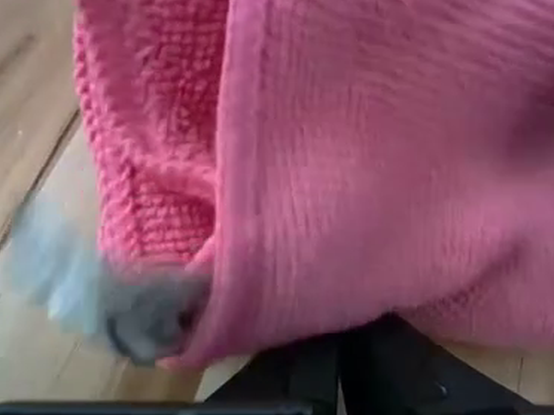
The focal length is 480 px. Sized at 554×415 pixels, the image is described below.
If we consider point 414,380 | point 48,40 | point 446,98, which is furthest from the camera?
point 48,40

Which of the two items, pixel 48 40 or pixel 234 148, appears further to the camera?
pixel 48 40

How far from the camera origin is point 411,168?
3.33 inches

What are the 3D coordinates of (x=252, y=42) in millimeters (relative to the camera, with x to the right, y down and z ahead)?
(-4, -25, 73)

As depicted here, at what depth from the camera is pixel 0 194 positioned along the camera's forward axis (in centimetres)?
9.3

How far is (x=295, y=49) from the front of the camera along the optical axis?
0.246 feet

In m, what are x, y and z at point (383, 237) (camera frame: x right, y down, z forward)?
(0.019, 0.005, 0.084)

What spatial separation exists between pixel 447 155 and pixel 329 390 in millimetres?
48

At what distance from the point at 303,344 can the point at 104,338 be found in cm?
3.9

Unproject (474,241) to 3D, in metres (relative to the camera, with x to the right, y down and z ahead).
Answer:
(0.038, 0.007, 0.091)

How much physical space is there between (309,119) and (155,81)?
32mm

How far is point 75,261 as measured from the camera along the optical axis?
3.64 inches

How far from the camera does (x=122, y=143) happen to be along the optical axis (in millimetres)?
92

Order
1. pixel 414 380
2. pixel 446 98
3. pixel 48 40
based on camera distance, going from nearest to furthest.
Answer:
pixel 414 380
pixel 446 98
pixel 48 40

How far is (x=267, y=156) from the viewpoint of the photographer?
78mm

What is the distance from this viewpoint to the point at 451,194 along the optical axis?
0.088 metres

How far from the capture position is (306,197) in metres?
0.079

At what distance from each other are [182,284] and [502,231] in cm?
6.2

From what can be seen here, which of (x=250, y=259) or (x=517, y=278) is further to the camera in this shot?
(x=517, y=278)

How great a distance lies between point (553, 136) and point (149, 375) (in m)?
0.088

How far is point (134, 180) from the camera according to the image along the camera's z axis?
0.093m

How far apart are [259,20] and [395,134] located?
29mm

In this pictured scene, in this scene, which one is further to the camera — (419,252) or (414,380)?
(419,252)
